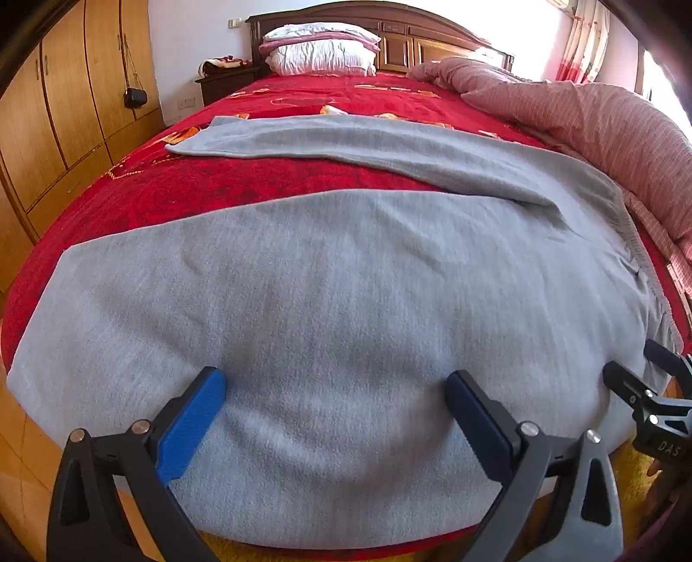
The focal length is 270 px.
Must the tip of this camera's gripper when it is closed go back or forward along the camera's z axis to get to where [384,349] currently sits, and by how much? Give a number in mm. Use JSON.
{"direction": "back", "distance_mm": 28}

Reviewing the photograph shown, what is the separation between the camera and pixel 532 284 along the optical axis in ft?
0.401

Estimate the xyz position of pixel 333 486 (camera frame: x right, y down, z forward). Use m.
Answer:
(0.000, 0.065, 0.073)

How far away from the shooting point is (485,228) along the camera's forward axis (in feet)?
0.476

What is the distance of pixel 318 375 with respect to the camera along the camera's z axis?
0.096 m

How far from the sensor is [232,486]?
0.070 m

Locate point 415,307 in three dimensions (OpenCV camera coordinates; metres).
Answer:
(0.035, 0.006, 0.113)

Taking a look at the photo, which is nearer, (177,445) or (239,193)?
(177,445)

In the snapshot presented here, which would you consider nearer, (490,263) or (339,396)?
(339,396)

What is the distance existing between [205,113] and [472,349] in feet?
2.290

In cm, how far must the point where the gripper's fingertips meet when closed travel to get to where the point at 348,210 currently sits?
8.3

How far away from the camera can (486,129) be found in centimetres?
37.5

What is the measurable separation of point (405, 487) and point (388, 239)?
11.4 cm

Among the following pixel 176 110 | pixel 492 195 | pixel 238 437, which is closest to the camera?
pixel 238 437

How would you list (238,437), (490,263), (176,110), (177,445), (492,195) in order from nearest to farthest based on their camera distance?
(177,445), (238,437), (490,263), (492,195), (176,110)

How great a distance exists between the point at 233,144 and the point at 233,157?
0.033m

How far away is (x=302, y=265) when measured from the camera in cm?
12.4

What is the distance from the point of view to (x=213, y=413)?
0.084 meters

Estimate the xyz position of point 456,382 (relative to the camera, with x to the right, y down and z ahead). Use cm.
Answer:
(4.5, 3.3, 8.8)

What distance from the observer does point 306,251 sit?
0.421 ft

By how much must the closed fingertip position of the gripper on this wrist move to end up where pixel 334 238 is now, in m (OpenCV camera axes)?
(0.000, -0.063, 0.002)

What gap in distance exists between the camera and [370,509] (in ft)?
0.224

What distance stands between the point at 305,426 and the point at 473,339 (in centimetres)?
7.8

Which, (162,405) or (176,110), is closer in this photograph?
(162,405)

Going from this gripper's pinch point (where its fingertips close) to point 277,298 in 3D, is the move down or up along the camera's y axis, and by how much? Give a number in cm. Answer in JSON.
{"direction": "up", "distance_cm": 3.3}

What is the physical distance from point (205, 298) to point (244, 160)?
161 millimetres

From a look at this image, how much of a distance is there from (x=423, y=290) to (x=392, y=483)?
0.274 ft
